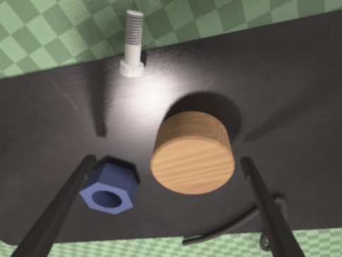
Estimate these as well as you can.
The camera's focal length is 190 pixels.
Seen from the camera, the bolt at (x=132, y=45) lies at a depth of 4 inches.
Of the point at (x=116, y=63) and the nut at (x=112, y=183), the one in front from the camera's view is the point at (x=116, y=63).
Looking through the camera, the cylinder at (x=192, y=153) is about 4 inches away.
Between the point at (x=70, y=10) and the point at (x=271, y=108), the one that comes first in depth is the point at (x=70, y=10).
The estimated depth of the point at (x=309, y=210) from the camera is 7 inches.
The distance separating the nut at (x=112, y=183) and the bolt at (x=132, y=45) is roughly 4 inches.
